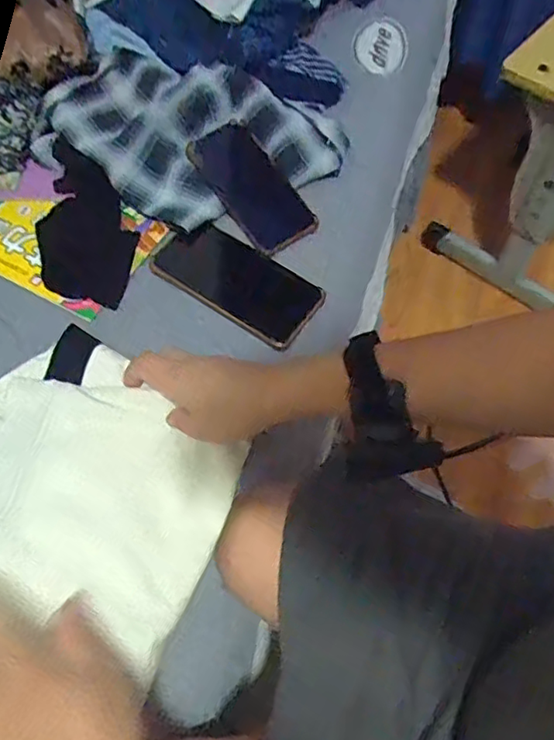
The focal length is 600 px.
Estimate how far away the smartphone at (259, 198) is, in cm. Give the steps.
Edges: (207, 135), (294, 242)
Real size parallel to the image plane ≈ 14.5 cm
Size in the image = √((294 - 207)² + (242 - 135)²) = 138 px
Distance from the camera = focal length · real size / size in the image = 600 · 14.5 / 138 = 63.0 cm
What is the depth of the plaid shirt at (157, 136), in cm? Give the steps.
Edges: (33, 152), (348, 140)
Real size parallel to the image plane ≈ 33.3 cm
Size in the image = √((348 - 33)² + (152 - 140)²) = 315 px
Distance from the camera = focal length · real size / size in the image = 600 · 33.3 / 315 = 63.4 cm
